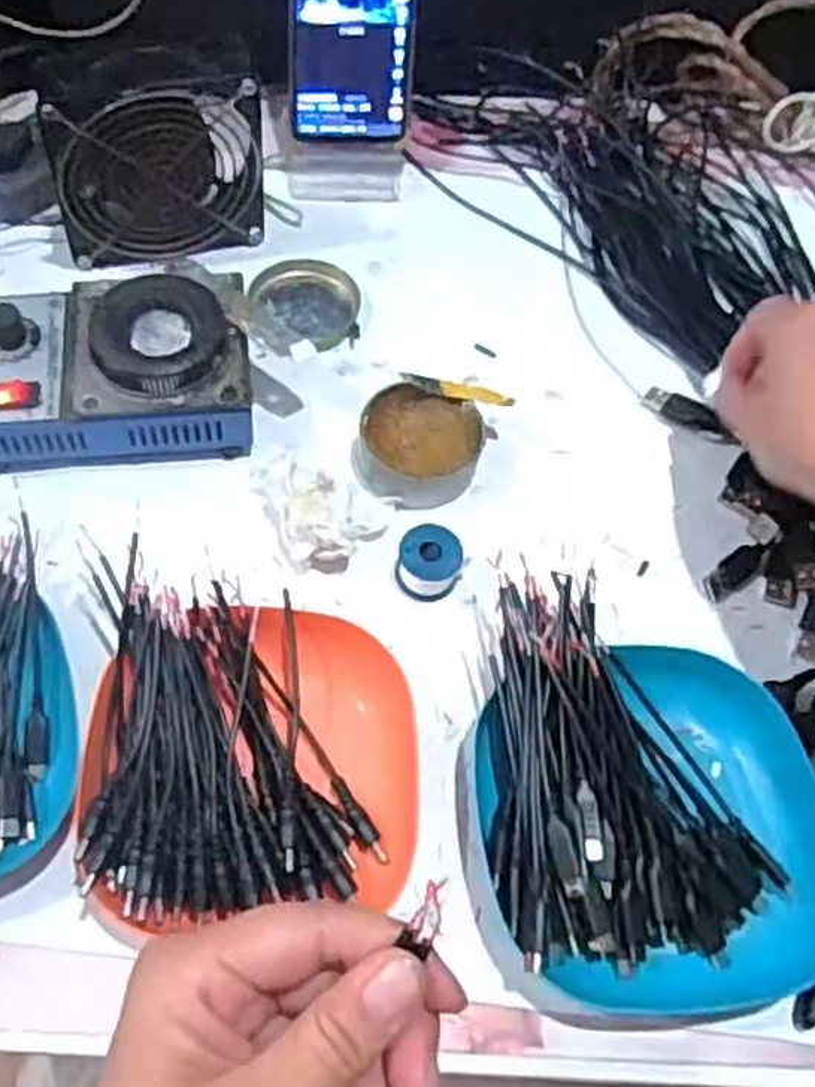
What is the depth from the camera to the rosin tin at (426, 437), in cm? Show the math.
Opposite edges: (357, 428), (476, 468)
Real size across the view ≈ 6.6 cm
Size in the image = √((476 − 357)² + (468 − 428)²) = 126 px
Focal length ≈ 980 px
Distance from the camera = focal length × real size / size in the image = 980 × 6.6 / 126 = 51.3 cm
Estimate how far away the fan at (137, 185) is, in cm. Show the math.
Opposite edges: (51, 173), (263, 173)
Real size across the view ≈ 12.3 cm
Size in the image = 263 − 51 = 212 px
Distance from the camera = focal length × real size / size in the image = 980 × 12.3 / 212 = 56.9 cm
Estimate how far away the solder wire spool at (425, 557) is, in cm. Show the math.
Opposite edges: (429, 523), (429, 601)
Real size across the view ≈ 3.8 cm
Size in the image = 601 − 523 = 78 px
Distance from the camera = focal length × real size / size in the image = 980 × 3.8 / 78 = 47.7 cm
